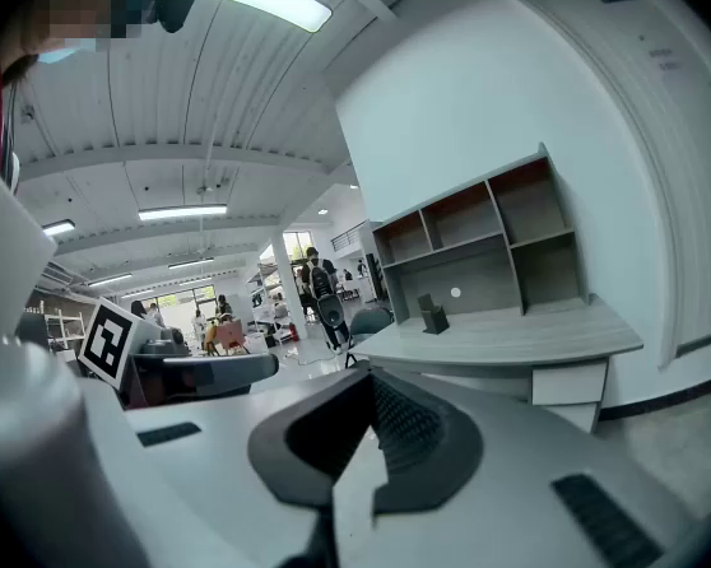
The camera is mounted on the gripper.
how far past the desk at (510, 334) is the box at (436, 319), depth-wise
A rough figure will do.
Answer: 23 cm
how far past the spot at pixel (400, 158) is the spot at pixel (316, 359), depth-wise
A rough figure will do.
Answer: 192 cm
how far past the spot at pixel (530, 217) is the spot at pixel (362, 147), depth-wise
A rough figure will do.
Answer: 50 cm
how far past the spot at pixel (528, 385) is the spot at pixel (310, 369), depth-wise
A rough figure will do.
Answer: 213 cm
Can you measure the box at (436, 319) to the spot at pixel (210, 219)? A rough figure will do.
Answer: 411 cm
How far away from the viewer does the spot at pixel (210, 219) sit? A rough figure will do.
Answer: 312 cm
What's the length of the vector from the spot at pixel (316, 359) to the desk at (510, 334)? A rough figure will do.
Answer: 275 cm
